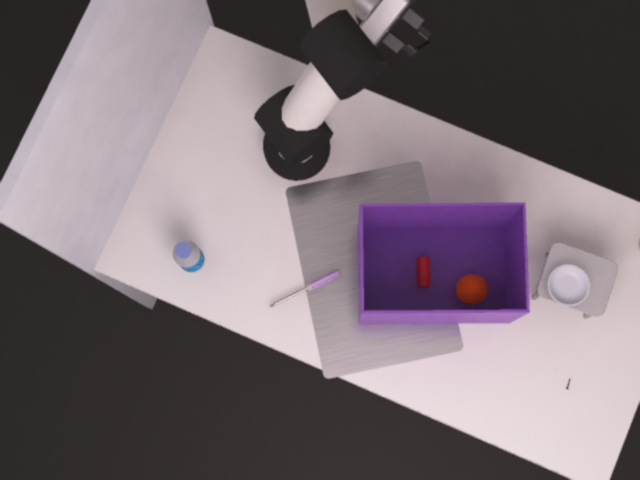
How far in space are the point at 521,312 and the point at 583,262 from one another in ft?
0.715

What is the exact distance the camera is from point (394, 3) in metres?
2.023

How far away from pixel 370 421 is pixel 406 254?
2.556 ft

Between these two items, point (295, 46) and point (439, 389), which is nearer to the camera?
point (439, 389)

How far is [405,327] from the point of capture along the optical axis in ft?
6.833

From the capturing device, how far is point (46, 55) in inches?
115.11

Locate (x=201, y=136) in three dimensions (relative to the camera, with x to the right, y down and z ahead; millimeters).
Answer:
(-244, -213, 2155)

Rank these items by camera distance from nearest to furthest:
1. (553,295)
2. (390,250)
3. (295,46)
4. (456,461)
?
(553,295) < (390,250) < (456,461) < (295,46)

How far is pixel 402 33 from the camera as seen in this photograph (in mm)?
2918

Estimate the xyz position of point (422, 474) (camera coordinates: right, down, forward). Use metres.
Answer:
(0.266, 0.608, 2.717)

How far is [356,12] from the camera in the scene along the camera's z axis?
6.685 ft

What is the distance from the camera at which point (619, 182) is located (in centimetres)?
283.7

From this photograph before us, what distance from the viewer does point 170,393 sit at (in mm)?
2762

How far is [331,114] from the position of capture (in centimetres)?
215.9

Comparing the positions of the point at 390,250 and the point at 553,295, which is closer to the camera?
the point at 553,295

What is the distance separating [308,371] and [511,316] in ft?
3.070

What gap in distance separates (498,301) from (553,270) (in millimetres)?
149
